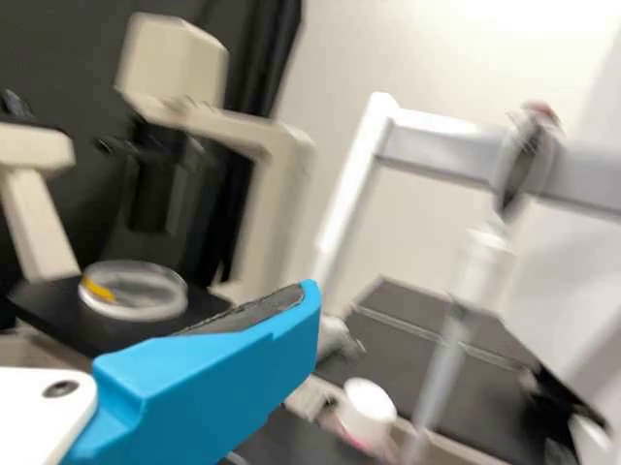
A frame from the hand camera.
Prompt: What is the depth value of the surface at column 465, row 284? Give it in millimetres. No need to be exact. Reply in plain English.
Response: 350 millimeters from the camera.

Prompt: Say the depth of the surface at column 120, row 195. Give it in millimetres. No need to be exact. Reply in plain English.
Response: Around 946 millimeters.

Prompt: Please estimate how far the surface at column 120, row 195 lies from the surface at column 465, row 284. Give it in millimetres. No need to be exact. Reply in plain English.
Response: Estimated: 808 millimeters.

Prompt: How much distance separates the camera from the surface at column 591, row 441? Give it in millimetres. No need to be exact. Reply in plain English.
Response: About 356 millimeters from the camera.

Prompt: How far is the surface at column 258, row 221 from me, looking through this camera? Give it in millimetres. No need to be exact. Reply in plain English.
Response: Roughly 356 millimeters.

Prompt: In this photo, does the surface at column 268, row 225 lie less than 900 millimeters from the point the shot was taken from? True or false?
Response: true

